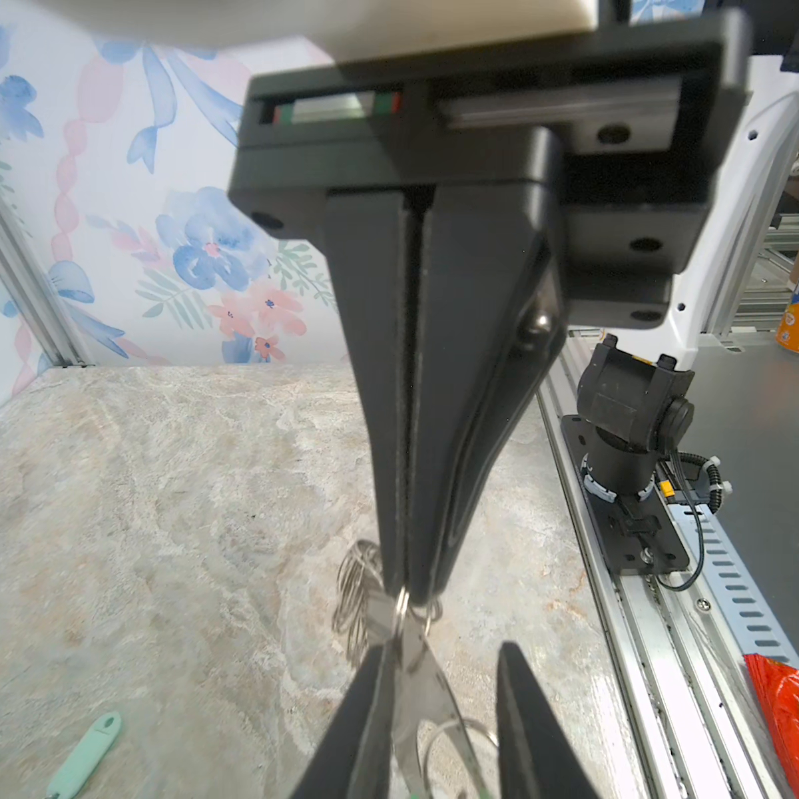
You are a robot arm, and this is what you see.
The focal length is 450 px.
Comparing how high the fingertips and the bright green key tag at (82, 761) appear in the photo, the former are higher.
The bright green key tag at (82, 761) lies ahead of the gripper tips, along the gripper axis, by 9.6 centimetres.
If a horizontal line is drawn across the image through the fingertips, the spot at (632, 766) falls below it.
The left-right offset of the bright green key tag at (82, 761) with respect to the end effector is 23.1 centimetres left.
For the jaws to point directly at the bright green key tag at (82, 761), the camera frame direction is down.
